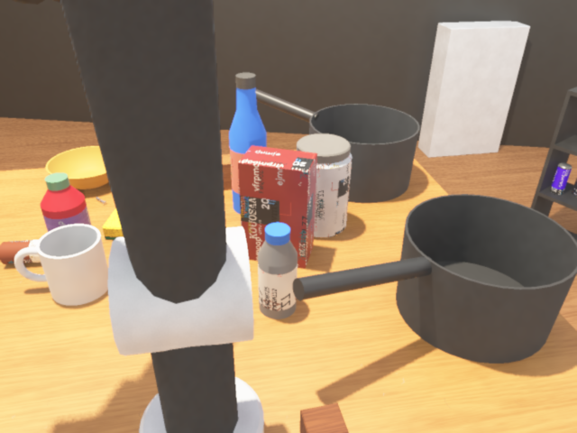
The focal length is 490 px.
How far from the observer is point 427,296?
57.0 cm

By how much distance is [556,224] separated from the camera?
615 mm

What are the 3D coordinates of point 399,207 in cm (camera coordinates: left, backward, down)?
(-19.7, -86.8, -1.5)

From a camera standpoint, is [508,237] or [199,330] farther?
[508,237]

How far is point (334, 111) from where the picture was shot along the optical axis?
97.8 cm

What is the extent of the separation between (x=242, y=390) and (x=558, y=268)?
416mm

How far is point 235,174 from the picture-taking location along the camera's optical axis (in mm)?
808

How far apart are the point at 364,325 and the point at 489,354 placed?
147 mm

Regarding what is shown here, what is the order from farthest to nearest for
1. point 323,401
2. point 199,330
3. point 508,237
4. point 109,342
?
point 508,237, point 109,342, point 323,401, point 199,330

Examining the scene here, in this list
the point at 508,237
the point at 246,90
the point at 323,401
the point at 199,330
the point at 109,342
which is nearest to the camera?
the point at 199,330

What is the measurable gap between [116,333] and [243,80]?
0.489m

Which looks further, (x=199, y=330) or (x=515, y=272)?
(x=515, y=272)

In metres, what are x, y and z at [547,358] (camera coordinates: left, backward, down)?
(-0.305, -0.580, 0.167)

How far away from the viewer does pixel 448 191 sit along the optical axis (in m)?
2.671

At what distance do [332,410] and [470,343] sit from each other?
191mm

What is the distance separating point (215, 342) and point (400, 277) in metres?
0.242

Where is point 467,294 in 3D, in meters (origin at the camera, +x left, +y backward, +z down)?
(-0.193, -0.530, 0.084)

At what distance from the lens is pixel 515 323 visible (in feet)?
1.760

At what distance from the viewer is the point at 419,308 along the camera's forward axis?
0.589 metres

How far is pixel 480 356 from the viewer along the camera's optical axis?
56.9 cm

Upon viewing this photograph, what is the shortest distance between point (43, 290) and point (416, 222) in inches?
20.31

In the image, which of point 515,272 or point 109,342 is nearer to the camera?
point 109,342

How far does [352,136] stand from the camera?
1.018 meters
